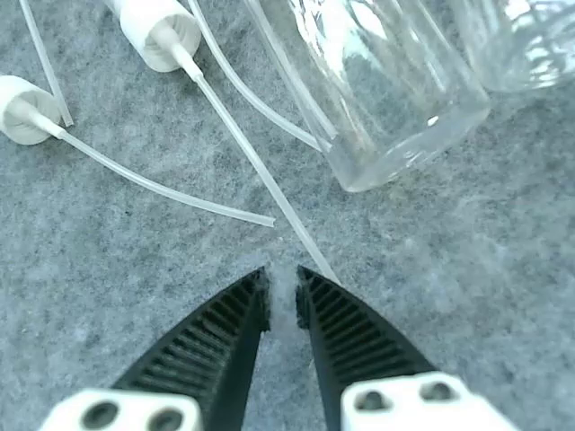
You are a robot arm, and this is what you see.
Please tell me the depth of the surface at [478, 134] as seen from the camera. Answer: 122mm
Please tell me the depth of the surface at [56, 114] as seen from the camera. Answer: 161mm
Is the surface at [328, 333] at a shallower depth than the surface at [257, 398]? Answer: Yep
Distance of the surface at [203, 276] from the lens? Answer: 145mm
100mm: is the surface at [193, 133] farther than that from the camera? Answer: Yep
How far from the camera would you say the surface at [186, 241] is? Answer: 147mm
